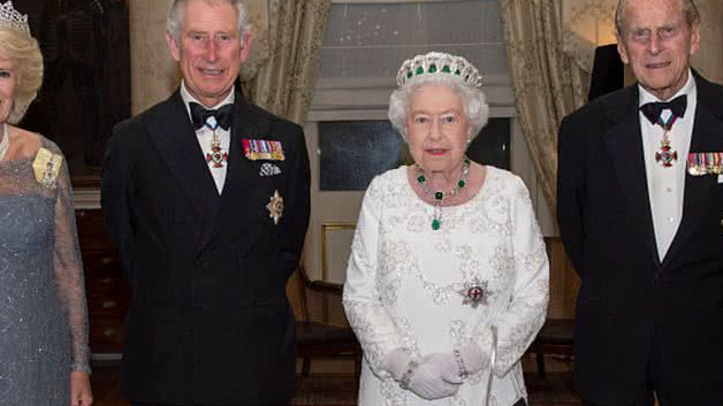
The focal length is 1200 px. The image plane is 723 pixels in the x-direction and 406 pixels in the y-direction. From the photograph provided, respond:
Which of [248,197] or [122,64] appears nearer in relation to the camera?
[248,197]

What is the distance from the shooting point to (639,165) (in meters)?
3.58

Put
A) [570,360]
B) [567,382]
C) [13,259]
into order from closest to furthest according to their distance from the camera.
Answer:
[13,259] < [567,382] < [570,360]

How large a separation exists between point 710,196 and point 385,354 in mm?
1094

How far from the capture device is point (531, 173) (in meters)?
8.85

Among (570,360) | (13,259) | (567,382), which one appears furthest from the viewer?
(570,360)

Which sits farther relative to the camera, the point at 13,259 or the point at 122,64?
the point at 122,64

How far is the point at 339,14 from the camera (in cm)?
870

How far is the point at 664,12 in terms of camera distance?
3.56m

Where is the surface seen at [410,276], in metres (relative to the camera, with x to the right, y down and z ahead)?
(0.14, 0.20, 3.31)

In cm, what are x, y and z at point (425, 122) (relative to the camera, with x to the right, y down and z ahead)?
(18, -22, 331)

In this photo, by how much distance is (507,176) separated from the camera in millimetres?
3390

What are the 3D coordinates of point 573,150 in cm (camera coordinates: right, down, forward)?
(66, -17, 374)

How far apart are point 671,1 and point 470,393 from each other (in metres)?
1.31

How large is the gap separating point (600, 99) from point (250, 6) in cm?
499

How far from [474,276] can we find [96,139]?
584cm

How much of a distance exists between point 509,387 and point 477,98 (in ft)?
2.65

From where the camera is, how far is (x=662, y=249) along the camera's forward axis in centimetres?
357

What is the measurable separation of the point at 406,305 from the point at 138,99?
3.21m

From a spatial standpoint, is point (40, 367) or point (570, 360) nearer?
point (40, 367)

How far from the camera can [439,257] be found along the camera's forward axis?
3.30 m

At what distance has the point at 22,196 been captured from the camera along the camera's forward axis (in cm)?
325

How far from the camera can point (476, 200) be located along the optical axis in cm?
334
